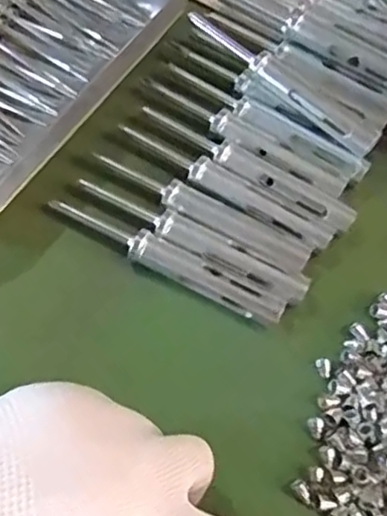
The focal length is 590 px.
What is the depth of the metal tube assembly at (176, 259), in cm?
32.8
